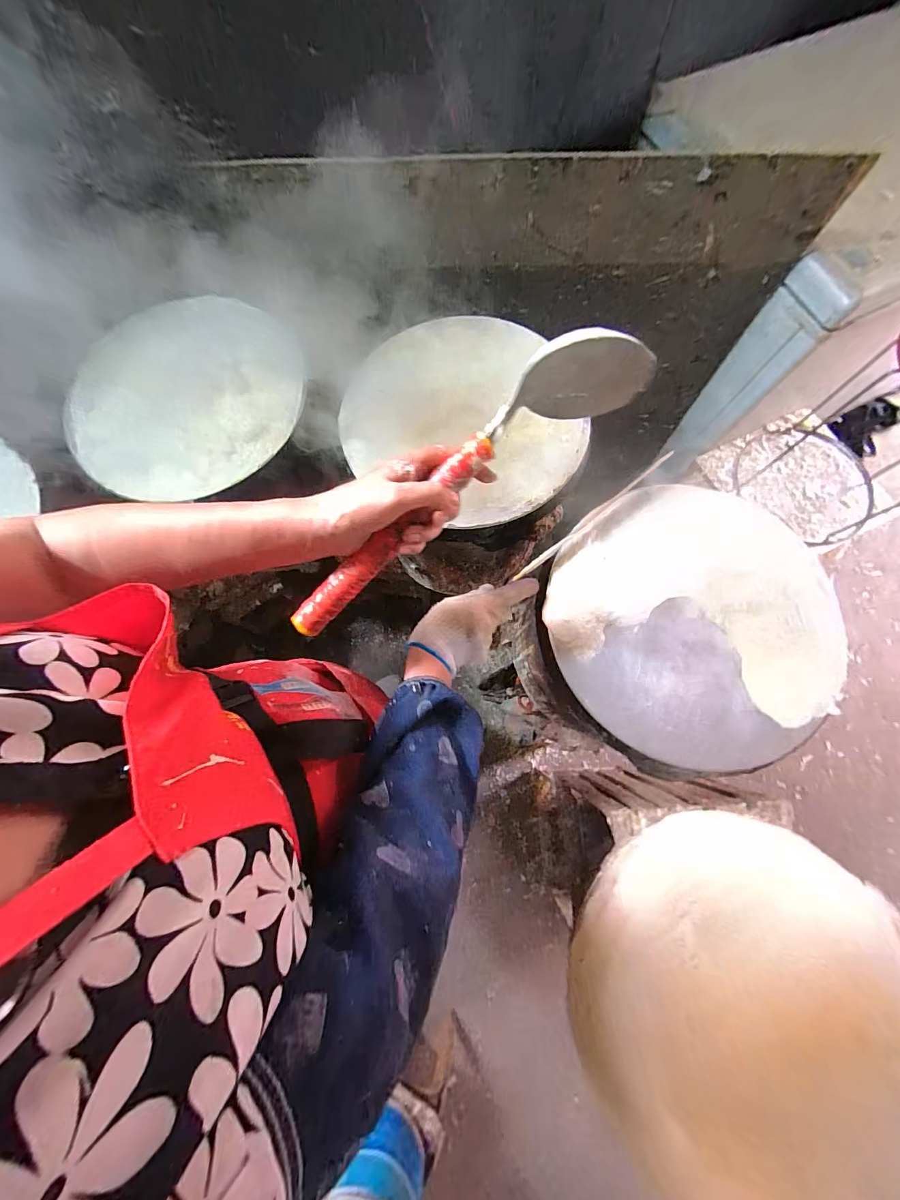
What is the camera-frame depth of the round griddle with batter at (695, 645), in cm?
51.7
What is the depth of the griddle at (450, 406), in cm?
62.8
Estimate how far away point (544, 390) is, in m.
0.290
